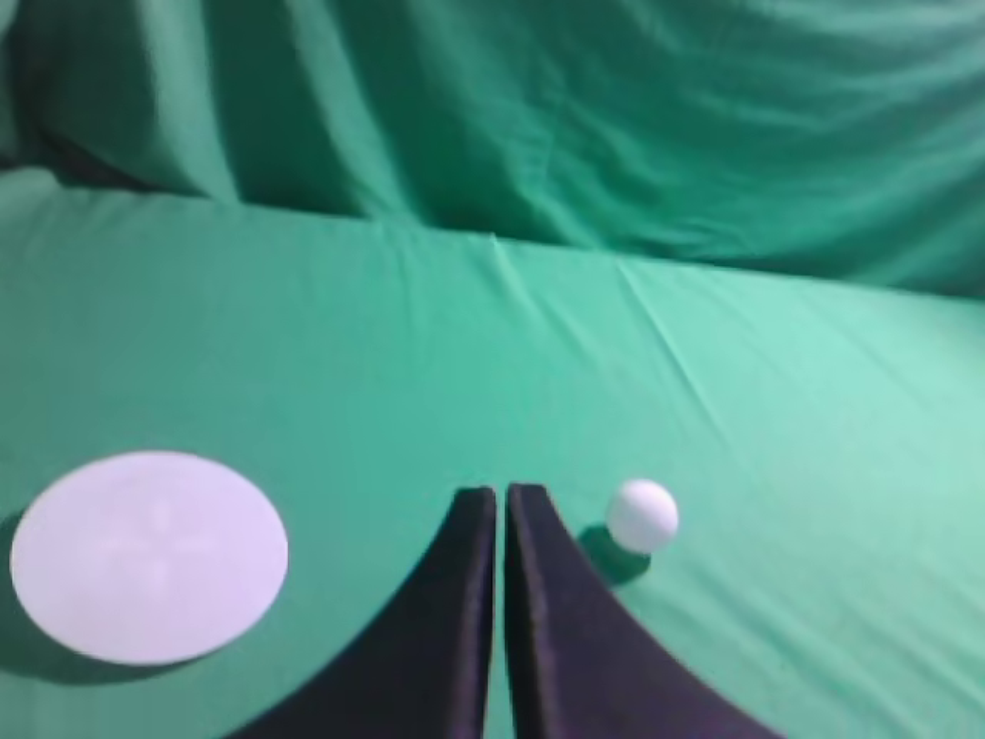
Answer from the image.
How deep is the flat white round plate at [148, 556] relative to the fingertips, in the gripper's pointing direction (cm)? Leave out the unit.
18.9
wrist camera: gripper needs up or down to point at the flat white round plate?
down
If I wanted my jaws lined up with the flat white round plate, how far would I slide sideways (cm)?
left 16.1
